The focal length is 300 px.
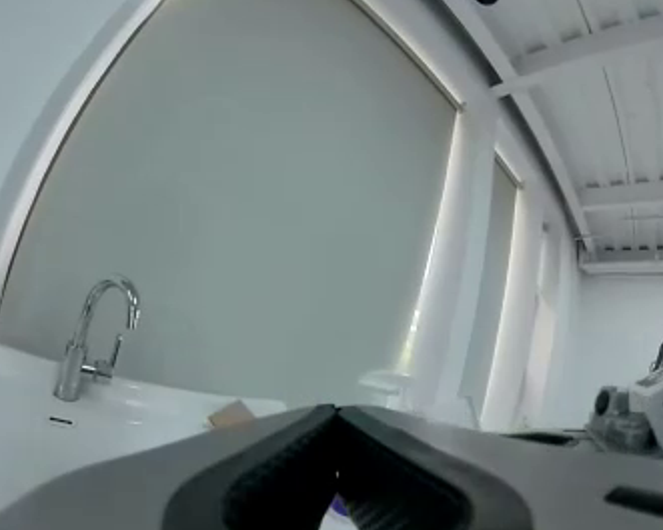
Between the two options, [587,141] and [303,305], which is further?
[587,141]

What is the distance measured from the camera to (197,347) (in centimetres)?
83.9

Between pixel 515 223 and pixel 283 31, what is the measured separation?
7.653ft

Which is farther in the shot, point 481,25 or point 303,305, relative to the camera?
point 481,25

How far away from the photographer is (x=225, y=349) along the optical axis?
35.20 inches

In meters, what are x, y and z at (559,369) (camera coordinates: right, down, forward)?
(2.549, 1.169, 2.795)

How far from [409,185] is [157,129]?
113.7cm

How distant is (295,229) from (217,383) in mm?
574

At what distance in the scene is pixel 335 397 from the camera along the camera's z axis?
3.846 feet

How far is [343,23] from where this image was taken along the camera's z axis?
3.929ft

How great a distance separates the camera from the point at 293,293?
1.05m

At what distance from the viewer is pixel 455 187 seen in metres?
1.64

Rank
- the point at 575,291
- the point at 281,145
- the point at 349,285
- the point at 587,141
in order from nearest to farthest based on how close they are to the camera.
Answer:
the point at 281,145 → the point at 349,285 → the point at 587,141 → the point at 575,291

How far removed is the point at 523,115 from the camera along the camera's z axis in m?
1.84

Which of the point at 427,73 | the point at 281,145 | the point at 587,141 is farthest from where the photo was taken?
the point at 587,141

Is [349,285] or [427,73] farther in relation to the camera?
[427,73]

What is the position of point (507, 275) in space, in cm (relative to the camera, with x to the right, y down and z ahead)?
(143.2, 8.1, 224.5)

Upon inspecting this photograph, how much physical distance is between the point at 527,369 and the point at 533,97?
2503 mm

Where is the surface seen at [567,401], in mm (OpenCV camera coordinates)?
(2823, 1638, 2876)

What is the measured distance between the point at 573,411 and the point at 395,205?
3.55 metres

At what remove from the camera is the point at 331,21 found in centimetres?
115.4

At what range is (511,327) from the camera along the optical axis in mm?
2116

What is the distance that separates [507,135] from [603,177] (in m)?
1.50
